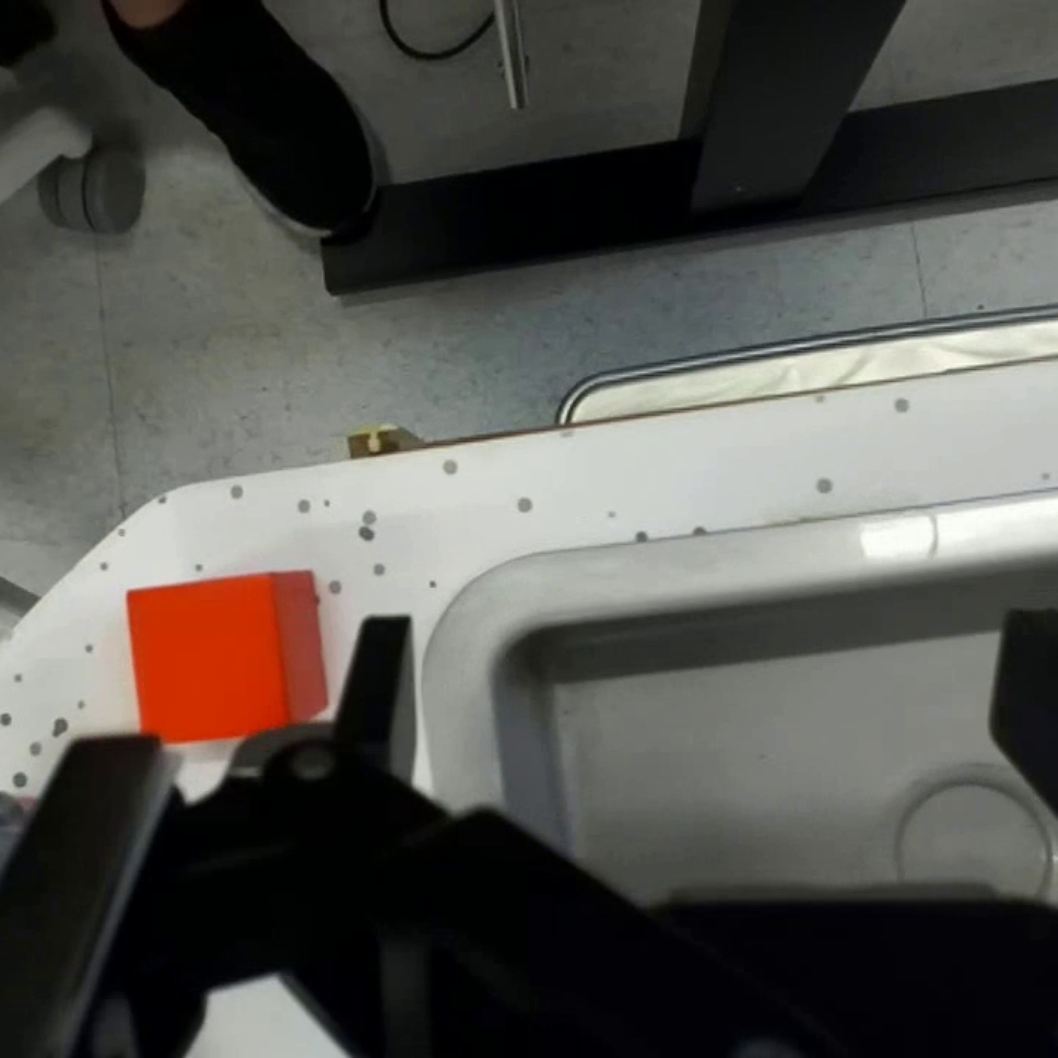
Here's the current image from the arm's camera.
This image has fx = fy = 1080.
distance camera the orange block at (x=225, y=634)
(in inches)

8.2 inches

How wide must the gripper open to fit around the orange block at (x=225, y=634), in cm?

3.5 centimeters

